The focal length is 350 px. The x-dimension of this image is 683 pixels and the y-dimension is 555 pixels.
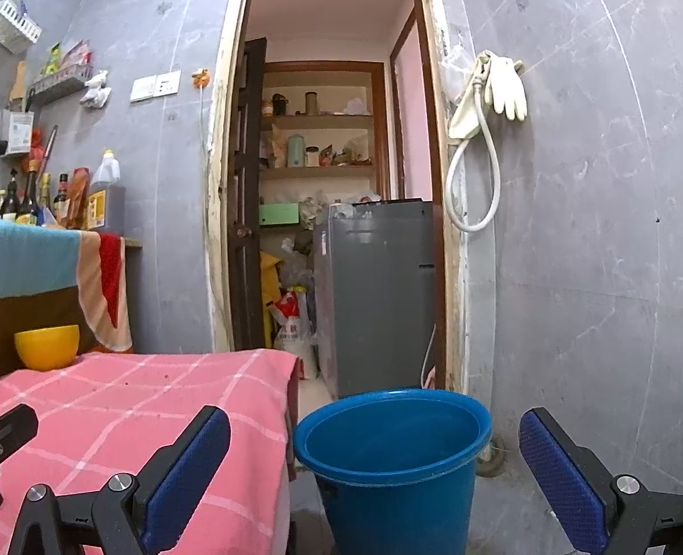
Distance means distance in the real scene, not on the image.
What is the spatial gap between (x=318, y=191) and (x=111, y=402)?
81.75 inches

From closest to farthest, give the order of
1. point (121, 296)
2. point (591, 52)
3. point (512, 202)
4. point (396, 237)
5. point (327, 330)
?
point (591, 52) < point (121, 296) < point (512, 202) < point (396, 237) < point (327, 330)

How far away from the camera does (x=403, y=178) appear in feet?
6.78

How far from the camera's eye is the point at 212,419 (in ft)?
0.33

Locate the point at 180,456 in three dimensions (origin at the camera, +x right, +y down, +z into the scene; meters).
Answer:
(-0.046, 0.048, 0.079)

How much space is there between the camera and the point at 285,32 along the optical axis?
2.00 meters

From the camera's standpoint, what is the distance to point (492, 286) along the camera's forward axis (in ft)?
3.31

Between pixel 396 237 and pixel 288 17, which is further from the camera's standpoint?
pixel 288 17

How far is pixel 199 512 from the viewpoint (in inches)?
7.33

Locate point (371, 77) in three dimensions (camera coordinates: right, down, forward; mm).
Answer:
(180, -1426, 2176)

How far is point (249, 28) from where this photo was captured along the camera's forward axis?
188.7cm

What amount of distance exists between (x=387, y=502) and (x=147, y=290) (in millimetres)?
878

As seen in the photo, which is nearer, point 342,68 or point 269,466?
point 269,466

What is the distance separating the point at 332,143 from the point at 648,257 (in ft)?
7.01

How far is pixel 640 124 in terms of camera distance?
0.40m

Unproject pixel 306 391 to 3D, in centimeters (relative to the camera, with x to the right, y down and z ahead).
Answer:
(-18.0, 56.7, 167.5)

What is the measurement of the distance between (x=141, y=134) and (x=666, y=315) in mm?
1360

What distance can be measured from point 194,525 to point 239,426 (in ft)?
0.39

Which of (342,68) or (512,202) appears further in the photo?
(342,68)

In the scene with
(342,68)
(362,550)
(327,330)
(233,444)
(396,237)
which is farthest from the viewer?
(342,68)

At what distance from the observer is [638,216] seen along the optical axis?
0.45 meters

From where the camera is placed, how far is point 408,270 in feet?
4.55

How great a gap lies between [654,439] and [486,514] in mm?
477
